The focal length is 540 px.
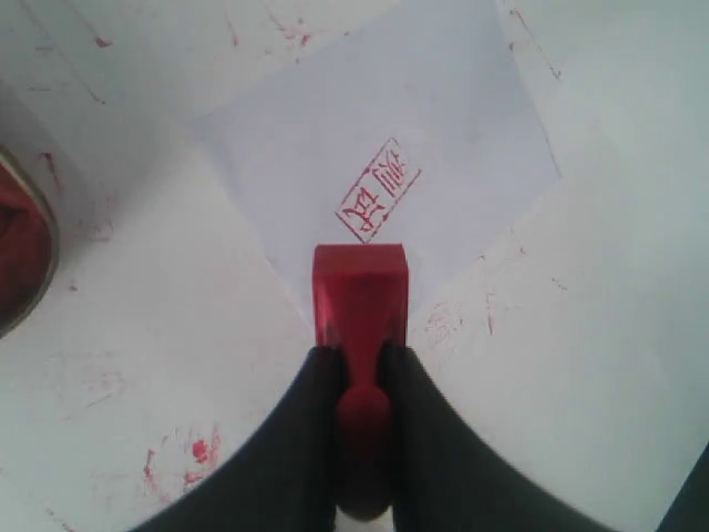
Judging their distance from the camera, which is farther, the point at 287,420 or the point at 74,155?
the point at 74,155

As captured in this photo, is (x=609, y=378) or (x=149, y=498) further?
(x=609, y=378)

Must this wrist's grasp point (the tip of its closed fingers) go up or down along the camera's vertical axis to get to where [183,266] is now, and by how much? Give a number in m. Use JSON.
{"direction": "up", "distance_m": 0.024}

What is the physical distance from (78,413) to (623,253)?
0.26 metres

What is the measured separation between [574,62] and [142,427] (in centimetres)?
23.9

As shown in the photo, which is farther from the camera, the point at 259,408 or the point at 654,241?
the point at 654,241

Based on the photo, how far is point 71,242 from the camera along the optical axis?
159 mm

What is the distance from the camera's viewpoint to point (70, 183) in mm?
158

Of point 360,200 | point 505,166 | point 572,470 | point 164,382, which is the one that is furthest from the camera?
point 572,470

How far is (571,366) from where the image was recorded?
27.9cm

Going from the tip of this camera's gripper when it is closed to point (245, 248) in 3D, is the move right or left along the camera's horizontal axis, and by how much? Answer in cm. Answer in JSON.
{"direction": "left", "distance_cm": 3.8}

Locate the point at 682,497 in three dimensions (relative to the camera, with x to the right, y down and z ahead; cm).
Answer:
(20.6, 15.9, 34.2)

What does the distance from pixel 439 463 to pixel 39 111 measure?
142 millimetres

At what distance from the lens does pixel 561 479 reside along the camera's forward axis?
282 mm

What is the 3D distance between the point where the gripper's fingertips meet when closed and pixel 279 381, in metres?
0.08

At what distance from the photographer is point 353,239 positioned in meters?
0.21

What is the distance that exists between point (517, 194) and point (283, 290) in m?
0.12

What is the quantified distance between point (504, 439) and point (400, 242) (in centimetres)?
11.5

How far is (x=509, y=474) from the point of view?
0.07 metres

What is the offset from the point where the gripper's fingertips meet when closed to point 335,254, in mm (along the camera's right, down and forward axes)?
(-6, -29, 6)

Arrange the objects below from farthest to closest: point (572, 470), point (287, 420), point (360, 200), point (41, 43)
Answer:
point (572, 470) > point (360, 200) > point (41, 43) > point (287, 420)

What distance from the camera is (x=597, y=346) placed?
0.29 m

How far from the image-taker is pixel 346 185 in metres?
0.20

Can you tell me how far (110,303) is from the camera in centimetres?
16.5

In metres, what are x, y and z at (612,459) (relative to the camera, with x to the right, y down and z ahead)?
(0.143, 0.120, 0.303)

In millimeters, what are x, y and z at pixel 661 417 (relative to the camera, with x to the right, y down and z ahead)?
(183, 104, 326)

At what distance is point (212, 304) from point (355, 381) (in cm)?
8.9
